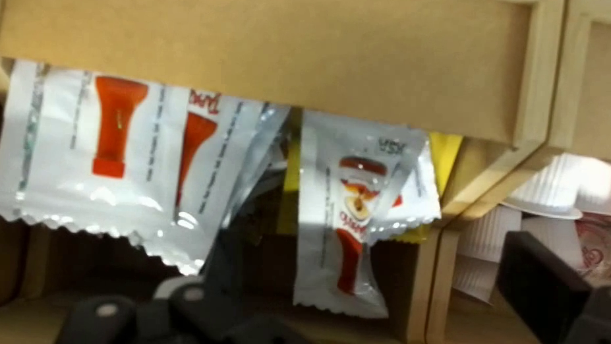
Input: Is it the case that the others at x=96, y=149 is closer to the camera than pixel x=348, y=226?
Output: yep
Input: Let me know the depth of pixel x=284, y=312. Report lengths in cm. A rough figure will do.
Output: about 23 cm
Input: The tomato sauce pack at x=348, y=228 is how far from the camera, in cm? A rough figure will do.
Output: about 17 cm
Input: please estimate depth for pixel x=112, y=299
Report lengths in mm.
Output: about 105 mm
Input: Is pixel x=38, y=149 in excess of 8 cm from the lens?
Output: yep
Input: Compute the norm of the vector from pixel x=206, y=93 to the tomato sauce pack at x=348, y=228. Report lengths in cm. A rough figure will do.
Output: about 7 cm
